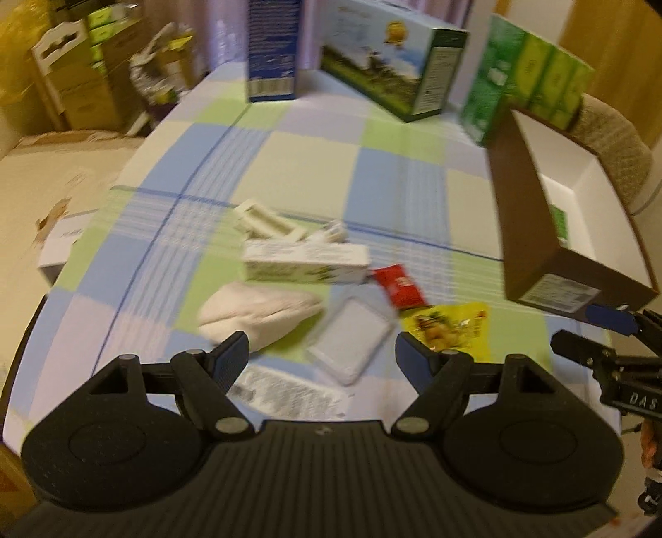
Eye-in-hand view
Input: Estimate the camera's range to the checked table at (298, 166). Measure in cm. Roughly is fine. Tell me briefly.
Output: Relative to the camera, the checked table at (298, 166) sits at a depth of 43 cm.
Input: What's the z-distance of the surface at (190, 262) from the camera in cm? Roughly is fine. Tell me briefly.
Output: The estimated depth of the surface at (190, 262) from the camera is 33 cm.
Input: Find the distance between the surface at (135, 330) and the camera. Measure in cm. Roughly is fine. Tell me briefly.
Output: From the viewpoint of this photo, the surface at (135, 330) is 27 cm away.
